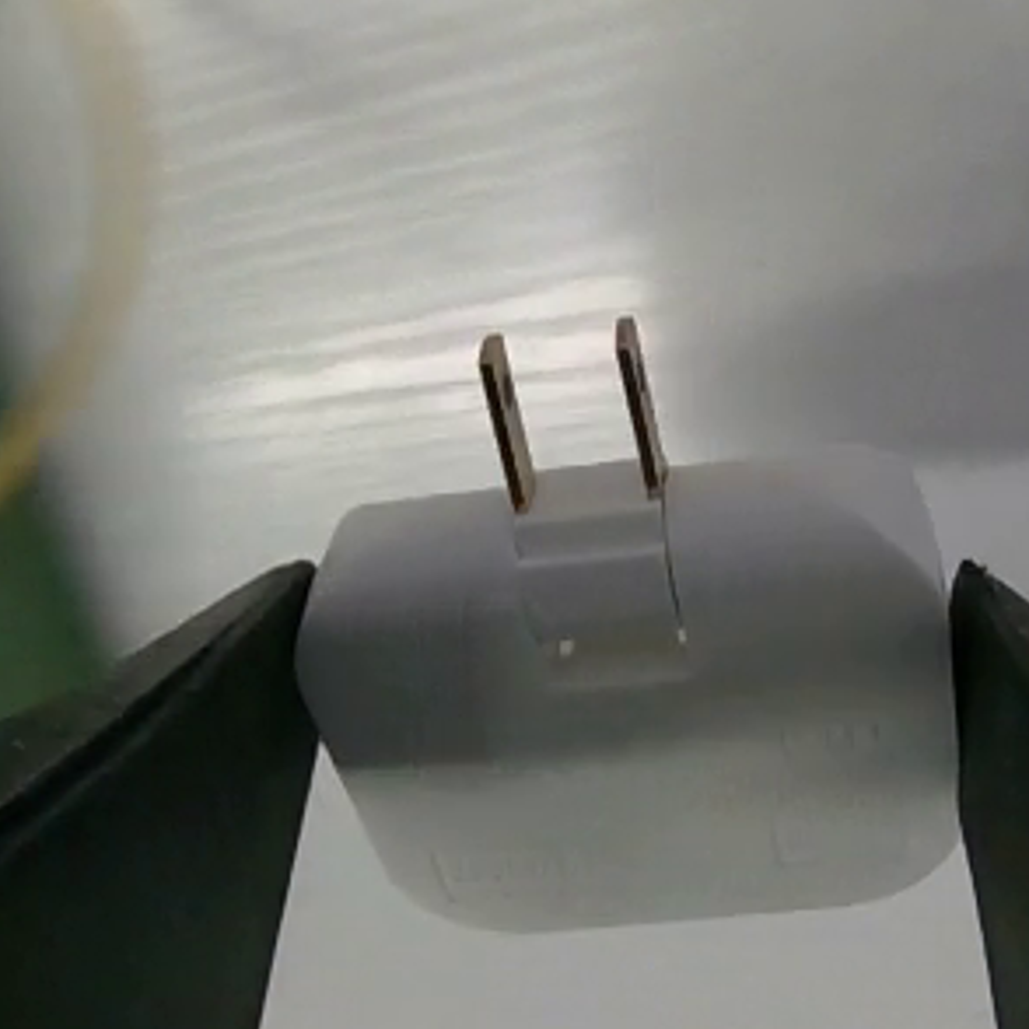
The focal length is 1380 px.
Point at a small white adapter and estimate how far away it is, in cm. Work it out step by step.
Pixel: (621, 691)
Edges: (300, 649), (941, 595)
Size in the image = √((941 − 300)² + (649 − 595)²) = 643 px
Physical size ≈ 6.2 cm
Depth = focal length × physical size ÷ size in the image = 1380 × 6.2 ÷ 643 = 13.3 cm
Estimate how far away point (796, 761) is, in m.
0.136
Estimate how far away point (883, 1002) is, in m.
0.247
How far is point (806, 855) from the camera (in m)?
0.143
